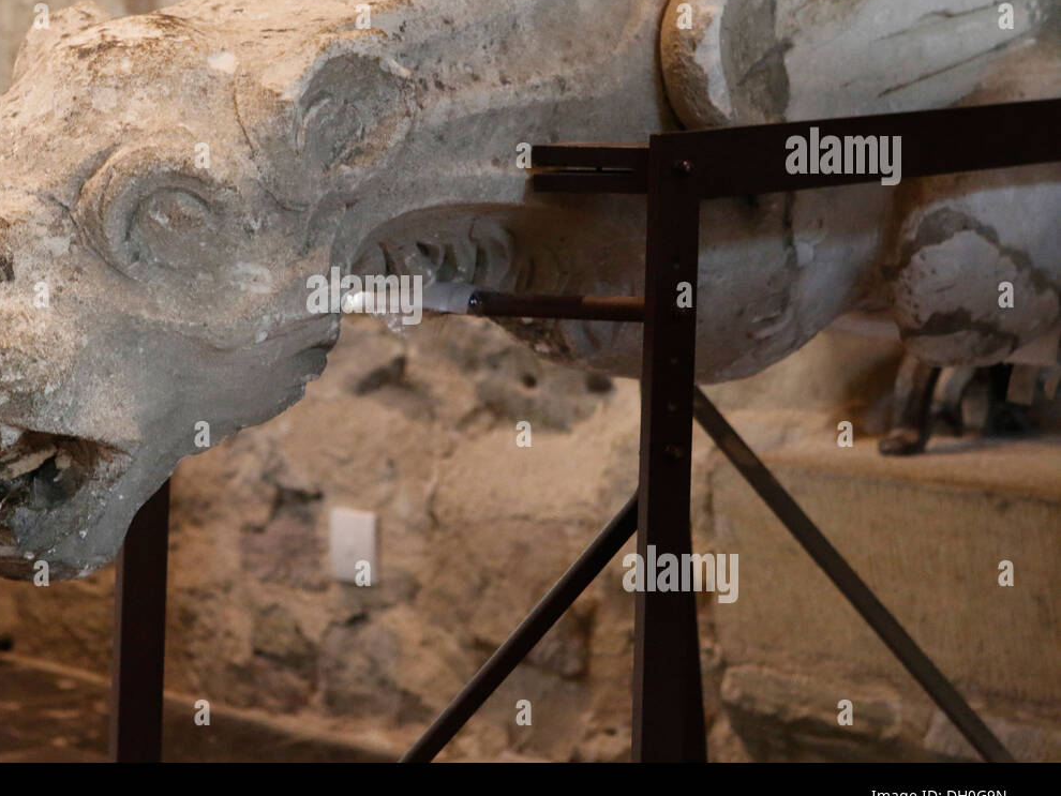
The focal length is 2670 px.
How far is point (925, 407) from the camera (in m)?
2.983
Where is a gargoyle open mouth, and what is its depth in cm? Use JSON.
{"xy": [39, 501], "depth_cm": 205.0}
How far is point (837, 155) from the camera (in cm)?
214.3
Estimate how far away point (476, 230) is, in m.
2.246
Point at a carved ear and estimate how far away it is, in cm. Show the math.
Position in the image: (327, 115)
Edge pixels: (253, 150), (409, 74)
Size in pixels = sqrt((409 - 253)^2 + (150 - 74)^2) = 174 px
Physical size: about 13.3 cm
Distance = focal length * physical size / size in pixels = 2670 * 13.3 / 174 = 204.1 cm
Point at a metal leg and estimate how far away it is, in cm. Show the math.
Position in the image: (669, 475)
Edge pixels: (665, 760), (669, 149)
Size in pixels = sqrt((669 - 665)^2 + (760 - 149)^2) = 611 px
Physical size: about 46.7 cm
Distance = focal length * physical size / size in pixels = 2670 * 46.7 / 611 = 204.1 cm
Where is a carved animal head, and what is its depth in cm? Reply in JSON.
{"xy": [121, 275], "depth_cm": 203.1}
